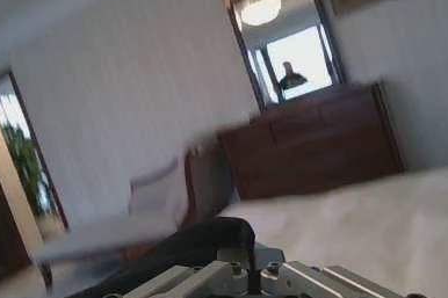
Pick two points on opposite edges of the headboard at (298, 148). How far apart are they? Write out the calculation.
Actual size ~ 110.8 cm
Endpoints: (231, 167), (389, 123)
Apparent size = sqrt((389 - 231)**2 + (167 - 123)**2) = 164 px
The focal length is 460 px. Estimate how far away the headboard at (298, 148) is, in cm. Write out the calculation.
Depth = focal length * actual size / apparent size = 460 * 110.8 / 164 = 310.8 cm
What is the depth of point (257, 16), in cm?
342.5
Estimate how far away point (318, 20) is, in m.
3.270
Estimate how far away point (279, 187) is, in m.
3.169
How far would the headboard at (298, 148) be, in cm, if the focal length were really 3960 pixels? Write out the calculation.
Depth = focal length * actual size / apparent size = 3960 * 110.8 / 164 = 2675.4 cm
